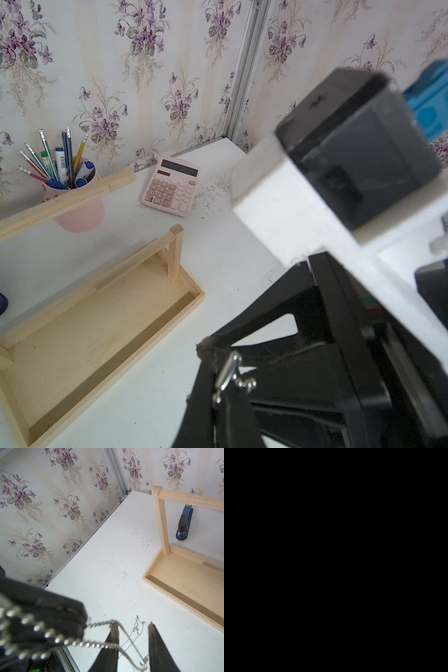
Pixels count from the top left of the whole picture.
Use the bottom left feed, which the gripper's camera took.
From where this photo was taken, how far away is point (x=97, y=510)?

It's roughly 73.2 centimetres from the lens.

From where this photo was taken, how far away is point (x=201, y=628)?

It's roughly 30.5 centimetres from the lens.

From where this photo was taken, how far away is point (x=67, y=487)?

It's roughly 59.7 centimetres from the lens.

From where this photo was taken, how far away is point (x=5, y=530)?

It's roughly 53.5 centimetres from the lens.

